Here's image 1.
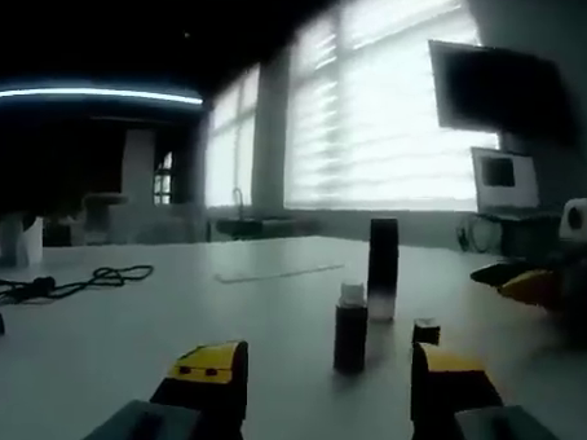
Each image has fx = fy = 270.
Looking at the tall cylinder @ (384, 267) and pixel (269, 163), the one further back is pixel (269, 163).
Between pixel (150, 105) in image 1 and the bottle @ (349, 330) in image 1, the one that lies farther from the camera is pixel (150, 105) in image 1.
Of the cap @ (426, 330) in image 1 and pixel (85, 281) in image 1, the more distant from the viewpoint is pixel (85, 281) in image 1.
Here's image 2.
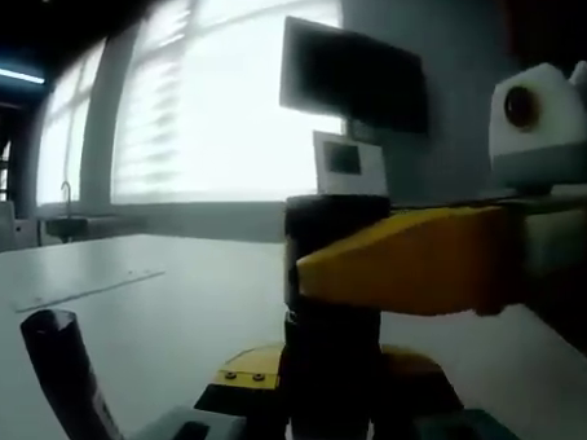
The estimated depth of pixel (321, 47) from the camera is 84 cm.
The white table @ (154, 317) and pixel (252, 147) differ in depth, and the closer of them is the white table @ (154, 317).
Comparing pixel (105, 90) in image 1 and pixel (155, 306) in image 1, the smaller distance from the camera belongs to pixel (155, 306) in image 1.
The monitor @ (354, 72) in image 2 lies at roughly 90 cm from the camera.
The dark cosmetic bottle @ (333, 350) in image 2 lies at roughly 9 cm from the camera.
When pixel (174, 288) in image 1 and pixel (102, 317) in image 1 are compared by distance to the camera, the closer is pixel (102, 317) in image 1.
